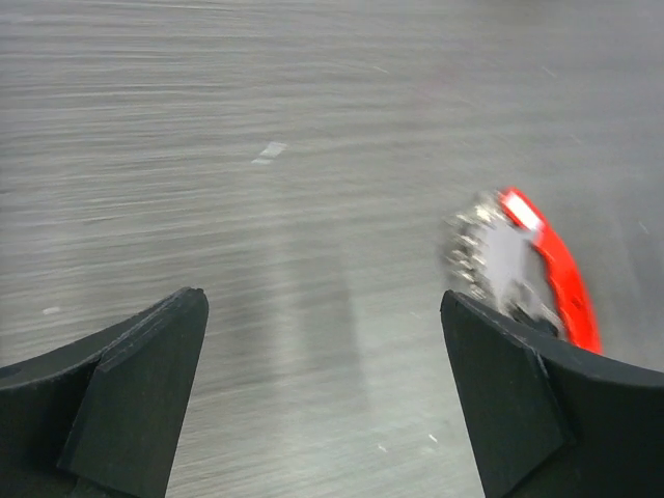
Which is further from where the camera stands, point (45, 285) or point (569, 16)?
point (569, 16)

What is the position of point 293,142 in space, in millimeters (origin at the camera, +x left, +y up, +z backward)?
(27, 74, -280)

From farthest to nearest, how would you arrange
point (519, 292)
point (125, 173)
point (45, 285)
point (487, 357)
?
point (519, 292), point (125, 173), point (45, 285), point (487, 357)

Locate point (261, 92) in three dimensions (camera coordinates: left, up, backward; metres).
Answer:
(0.049, 0.110, -0.282)

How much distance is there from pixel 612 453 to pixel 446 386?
0.697 ft

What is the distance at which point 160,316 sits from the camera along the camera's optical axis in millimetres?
117

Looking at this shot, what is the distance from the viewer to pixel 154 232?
247 millimetres

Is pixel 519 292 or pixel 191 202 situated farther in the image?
pixel 519 292

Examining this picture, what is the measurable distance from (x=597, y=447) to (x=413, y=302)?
208mm

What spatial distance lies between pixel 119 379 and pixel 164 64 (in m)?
0.248

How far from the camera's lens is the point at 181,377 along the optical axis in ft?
0.409

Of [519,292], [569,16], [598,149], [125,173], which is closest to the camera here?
[125,173]

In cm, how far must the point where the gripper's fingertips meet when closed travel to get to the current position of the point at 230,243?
12.4

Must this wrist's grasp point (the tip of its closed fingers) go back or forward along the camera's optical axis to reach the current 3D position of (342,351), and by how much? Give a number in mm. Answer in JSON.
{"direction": "forward", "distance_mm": 107}

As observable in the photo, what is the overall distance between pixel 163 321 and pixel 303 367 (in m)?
0.148

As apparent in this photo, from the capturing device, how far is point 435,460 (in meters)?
0.254

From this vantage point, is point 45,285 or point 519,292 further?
point 519,292

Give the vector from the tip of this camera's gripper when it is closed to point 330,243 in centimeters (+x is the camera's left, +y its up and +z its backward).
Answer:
(-0.2, 2.3, -12.0)

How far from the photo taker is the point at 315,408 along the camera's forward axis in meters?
0.245

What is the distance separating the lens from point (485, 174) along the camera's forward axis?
0.308m

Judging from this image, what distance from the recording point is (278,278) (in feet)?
0.844

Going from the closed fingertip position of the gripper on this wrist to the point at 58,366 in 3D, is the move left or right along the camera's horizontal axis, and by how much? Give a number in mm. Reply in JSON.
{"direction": "left", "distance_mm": 52}

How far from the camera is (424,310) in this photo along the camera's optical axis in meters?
0.274

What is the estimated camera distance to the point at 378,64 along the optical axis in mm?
309

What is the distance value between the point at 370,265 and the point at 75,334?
0.589 ft

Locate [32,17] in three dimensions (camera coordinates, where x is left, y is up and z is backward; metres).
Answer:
(0.192, 0.150, -0.258)

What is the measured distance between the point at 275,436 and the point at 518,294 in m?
0.192
